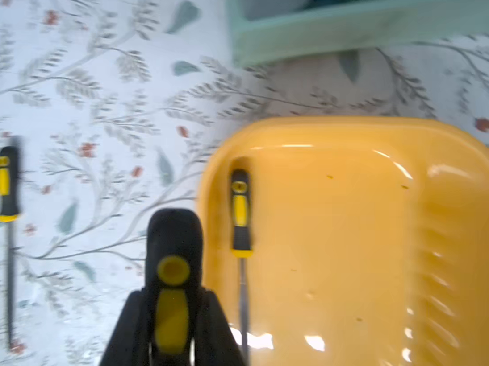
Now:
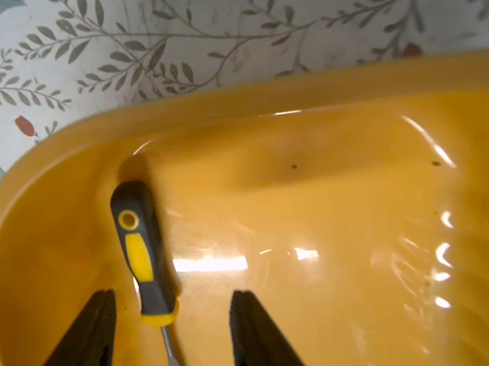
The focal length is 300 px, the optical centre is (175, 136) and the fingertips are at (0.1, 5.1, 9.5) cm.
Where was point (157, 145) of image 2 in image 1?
[258, 152]
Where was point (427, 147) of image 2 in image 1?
[401, 176]
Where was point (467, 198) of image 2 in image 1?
[419, 206]
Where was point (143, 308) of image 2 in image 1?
[234, 245]
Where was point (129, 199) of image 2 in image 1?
[244, 175]
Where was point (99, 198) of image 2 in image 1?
[223, 175]
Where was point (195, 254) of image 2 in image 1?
[267, 220]
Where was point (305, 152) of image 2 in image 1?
[337, 170]
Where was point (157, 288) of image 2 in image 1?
[245, 232]
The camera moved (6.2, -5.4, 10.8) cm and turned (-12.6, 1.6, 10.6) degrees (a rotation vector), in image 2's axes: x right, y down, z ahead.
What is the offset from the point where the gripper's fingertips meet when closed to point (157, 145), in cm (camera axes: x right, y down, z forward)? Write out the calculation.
In image 1: (258, 152)
Lens distortion: small
With the camera's turn undone = (258, 152) rotated by (12.6, -1.6, -10.6) degrees = (246, 71)
Shift in x = 246 - 157 = 89 px
Pixels from centre = 246 - 175 = 71 px
Depth = (focal length * move right - pixels from centre * move ahead) / shift = (300 * 6.2 - 71 * 10.8) / 89 = (1860 - 766.8) / 89 = 1093.2 / 89 = 12.3 cm
Right of the camera = (x - centre x) * depth / focal length = (157 - 175) * 12.3 / 300 = -0.7 cm
Down from the camera = (y - centre y) * depth / focal length = (145 - 136) * 12.3 / 300 = 0.4 cm
Offset = (right, down, depth) - fingertips = (-0.7, 0.4, 12.3) - (0.1, 5.1, 9.5) = (-0.8, -4.7, 2.8) cm
Between the fingers? no
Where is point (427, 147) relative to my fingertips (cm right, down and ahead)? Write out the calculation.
In image 1: (401, 176)
Lens distortion: small
With the camera's turn undone = (401, 176) rotated by (12.6, -1.6, -10.6) degrees = (388, 69)
Shift in y = 69 - 147 = -78 px
Pixels from centre = 69 - 136 = -67 px
Depth = (focal length * move down - pixels from centre * move ahead) / shift = (300 * (-5.4) - (-67) * 10.8) / (-78) = (-1620 - (-723.6)) / (-78) = -896.4 / (-78) = 11.5 cm
Right of the camera = (x - centre x) * depth / focal length = (427 - 175) * 11.5 / 300 = 9.7 cm
Down from the camera = (y - centre y) * depth / focal length = (147 - 136) * 11.5 / 300 = 0.4 cm
Offset = (right, down, depth) - fingertips = (9.7, 0.4, 11.5) - (0.1, 5.1, 9.5) = (9.6, -4.7, 2.0) cm
Between the fingers? no
